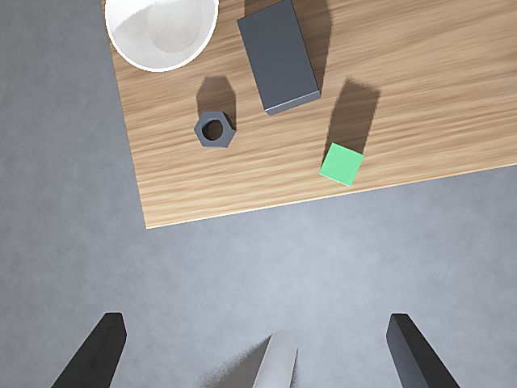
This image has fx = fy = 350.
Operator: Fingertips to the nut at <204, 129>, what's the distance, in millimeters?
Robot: 317 millimeters
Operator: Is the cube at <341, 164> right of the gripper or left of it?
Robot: right
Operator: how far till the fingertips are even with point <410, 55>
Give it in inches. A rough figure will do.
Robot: 12 inches
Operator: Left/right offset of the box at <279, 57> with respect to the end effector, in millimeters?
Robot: right 22 millimeters
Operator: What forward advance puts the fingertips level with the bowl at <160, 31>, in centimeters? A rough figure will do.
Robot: 37 centimeters
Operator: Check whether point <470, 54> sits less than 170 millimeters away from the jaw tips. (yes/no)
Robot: no
